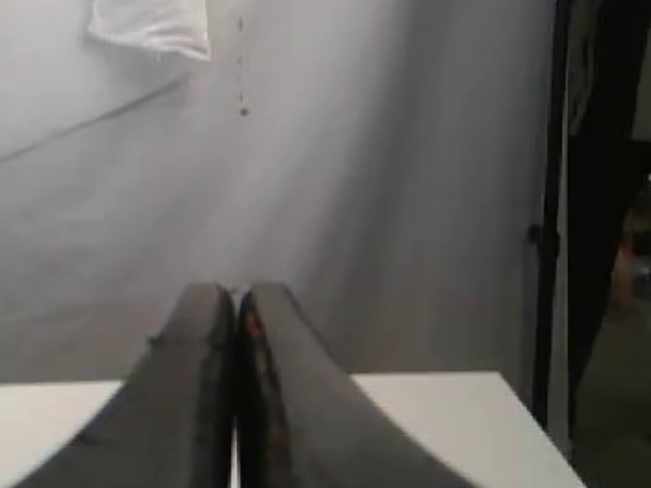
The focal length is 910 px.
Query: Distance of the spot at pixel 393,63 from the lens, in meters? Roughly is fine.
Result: 1.45 m.
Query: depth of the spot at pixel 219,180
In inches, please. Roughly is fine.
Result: 55 in.
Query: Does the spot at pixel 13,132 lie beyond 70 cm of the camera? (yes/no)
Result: Yes.
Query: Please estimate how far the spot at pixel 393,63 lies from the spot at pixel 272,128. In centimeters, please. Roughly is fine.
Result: 22 cm.
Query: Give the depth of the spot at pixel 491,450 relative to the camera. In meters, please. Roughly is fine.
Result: 0.74 m.
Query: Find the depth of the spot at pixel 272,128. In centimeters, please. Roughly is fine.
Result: 140 cm.
